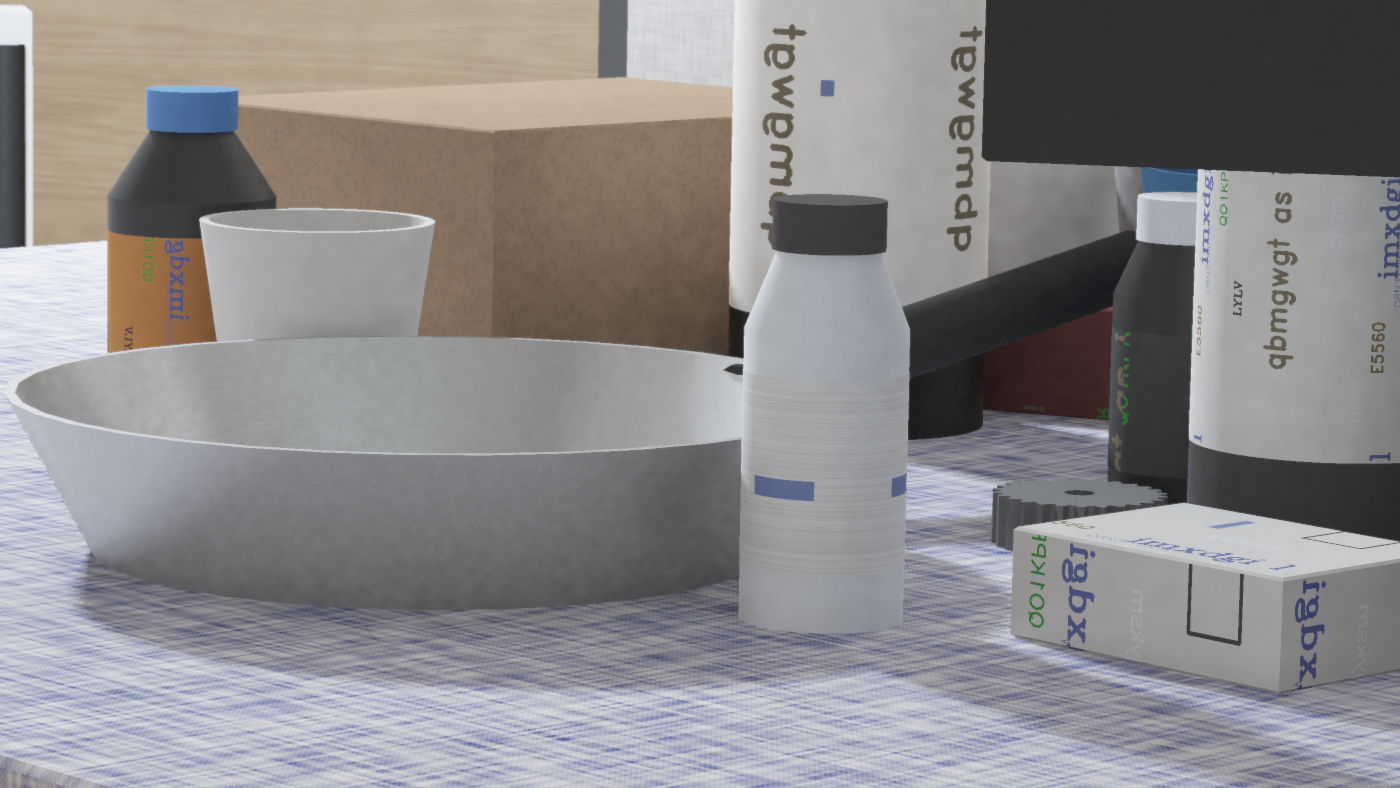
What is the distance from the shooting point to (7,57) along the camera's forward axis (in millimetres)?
3491

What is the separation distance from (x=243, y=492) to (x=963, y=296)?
12.14 inches

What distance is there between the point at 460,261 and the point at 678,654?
443 millimetres

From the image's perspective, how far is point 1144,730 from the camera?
102.6 cm

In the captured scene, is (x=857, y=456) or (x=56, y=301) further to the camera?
(x=56, y=301)

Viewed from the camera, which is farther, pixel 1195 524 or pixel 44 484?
pixel 44 484

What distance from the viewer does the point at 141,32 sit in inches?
181.54

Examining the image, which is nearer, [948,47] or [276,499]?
[276,499]

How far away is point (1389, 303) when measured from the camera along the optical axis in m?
1.169

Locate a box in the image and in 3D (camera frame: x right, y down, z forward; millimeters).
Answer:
(1212, 595), at (126, 50, 1082)

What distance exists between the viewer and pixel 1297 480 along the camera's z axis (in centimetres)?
117.7

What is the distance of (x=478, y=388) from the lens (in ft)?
4.439

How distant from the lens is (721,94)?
1.699 metres

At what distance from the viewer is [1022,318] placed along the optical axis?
1.379 meters

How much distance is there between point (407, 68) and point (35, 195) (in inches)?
18.35

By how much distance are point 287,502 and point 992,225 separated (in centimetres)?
53.1

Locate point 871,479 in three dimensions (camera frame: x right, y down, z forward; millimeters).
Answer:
(44, 22, 1132)

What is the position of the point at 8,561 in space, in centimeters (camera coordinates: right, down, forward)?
(-19.1, 4.6, 121.4)
